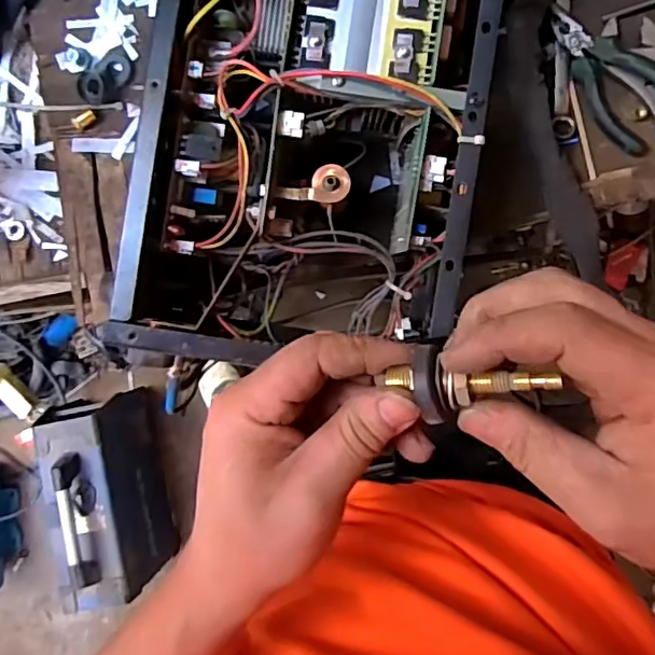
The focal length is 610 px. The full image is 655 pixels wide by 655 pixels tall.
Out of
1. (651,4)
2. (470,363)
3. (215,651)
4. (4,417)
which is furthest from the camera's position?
(4,417)

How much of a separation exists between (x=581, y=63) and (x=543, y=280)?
12.94 inches

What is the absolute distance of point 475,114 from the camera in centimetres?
37.8

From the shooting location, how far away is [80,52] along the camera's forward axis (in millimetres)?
488

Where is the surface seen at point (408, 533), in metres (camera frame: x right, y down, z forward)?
(0.047, 0.118, 0.369)

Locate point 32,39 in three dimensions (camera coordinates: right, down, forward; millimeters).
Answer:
(-252, -246, 493)

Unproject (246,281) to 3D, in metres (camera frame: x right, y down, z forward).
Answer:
(-0.063, -0.037, 0.474)

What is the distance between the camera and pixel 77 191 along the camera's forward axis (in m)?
0.500

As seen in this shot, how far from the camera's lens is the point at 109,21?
1.608 ft

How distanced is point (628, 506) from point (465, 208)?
218 millimetres

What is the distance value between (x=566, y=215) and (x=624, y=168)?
0.063 m

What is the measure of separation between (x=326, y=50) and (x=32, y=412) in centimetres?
110.5

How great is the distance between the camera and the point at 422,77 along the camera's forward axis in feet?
1.257

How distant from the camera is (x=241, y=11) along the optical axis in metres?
0.399

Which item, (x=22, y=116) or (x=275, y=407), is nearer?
(x=275, y=407)

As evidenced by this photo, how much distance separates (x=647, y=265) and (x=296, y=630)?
1053 mm

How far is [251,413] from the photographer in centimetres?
23.8

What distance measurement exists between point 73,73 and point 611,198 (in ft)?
1.498

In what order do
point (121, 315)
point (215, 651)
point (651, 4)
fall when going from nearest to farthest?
point (215, 651) < point (121, 315) < point (651, 4)

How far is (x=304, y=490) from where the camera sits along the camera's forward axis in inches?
9.31

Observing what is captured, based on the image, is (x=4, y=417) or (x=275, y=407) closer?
(x=275, y=407)

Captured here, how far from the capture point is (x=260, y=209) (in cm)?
38.6

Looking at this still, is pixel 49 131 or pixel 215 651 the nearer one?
pixel 215 651
